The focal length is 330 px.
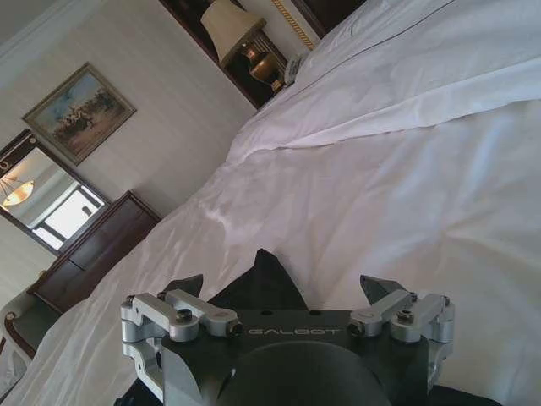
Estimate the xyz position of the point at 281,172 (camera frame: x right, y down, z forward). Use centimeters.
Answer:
(2.7, -6.4, 63.5)

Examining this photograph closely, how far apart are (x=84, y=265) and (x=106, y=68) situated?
186.5 centimetres

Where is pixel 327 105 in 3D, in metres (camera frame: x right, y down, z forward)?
(0.110, -0.183, 0.602)

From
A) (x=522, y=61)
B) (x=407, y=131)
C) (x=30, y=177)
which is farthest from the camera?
(x=30, y=177)

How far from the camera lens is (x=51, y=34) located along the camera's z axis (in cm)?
298.7

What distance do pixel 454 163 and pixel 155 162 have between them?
11.025 feet

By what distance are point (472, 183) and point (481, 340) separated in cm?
12.7

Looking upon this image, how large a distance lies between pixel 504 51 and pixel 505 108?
0.047 meters

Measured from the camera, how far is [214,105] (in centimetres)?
350.6

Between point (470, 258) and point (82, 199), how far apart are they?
3.497 m

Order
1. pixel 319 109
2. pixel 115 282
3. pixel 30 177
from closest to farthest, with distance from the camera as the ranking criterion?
pixel 319 109, pixel 115 282, pixel 30 177

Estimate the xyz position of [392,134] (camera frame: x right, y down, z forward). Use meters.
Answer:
(0.155, -0.089, 0.408)

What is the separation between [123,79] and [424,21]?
334.0cm

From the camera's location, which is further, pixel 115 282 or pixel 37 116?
pixel 37 116

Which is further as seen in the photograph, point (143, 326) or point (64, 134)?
point (64, 134)

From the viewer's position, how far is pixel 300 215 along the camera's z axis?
1.401ft

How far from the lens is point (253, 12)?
7.616ft

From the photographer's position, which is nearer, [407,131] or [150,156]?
[407,131]

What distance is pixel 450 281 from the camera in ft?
0.678

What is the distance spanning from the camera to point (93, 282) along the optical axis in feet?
9.198

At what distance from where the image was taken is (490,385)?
0.499 feet

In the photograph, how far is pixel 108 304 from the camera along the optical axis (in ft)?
2.960

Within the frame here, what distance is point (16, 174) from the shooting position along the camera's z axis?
2.947 m
